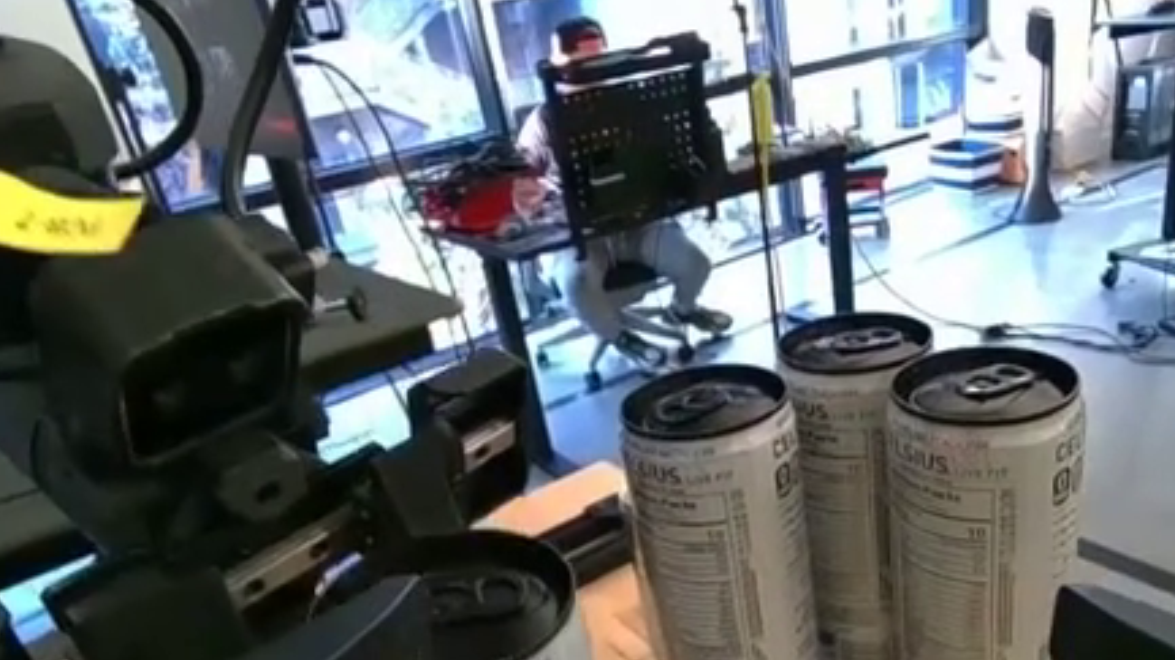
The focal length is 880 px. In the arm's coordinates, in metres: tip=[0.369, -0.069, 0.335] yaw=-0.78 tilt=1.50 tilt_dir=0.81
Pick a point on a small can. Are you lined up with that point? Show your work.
Small can: at (845, 354)
Spot straight below the gripper: below the picture
Error right in the picture ≈ 0.040 m
Error up in the picture ≈ 0.201 m
Picture right, in the arm's axes = (cos(yaw), sin(yaw)) = (cos(-0.78), sin(-0.78)) = (0.711, -0.703)
Picture up, in the arm's axes = (-sin(yaw), cos(yaw)) = (0.703, 0.711)
Move = error right * picture right + error up * picture up = 0.040 * (0.711, -0.703) + 0.201 * (0.703, 0.711) = (0.170, 0.115) m
Goal = tip + move = (0.369, -0.069) + (0.170, 0.115) = (0.539, 0.046) m
Distance to move = sqrt(0.170^2 + 0.115^2) = 0.205 m
Lined up (within 0.02 m)? 0.205 >= 0.02, so no
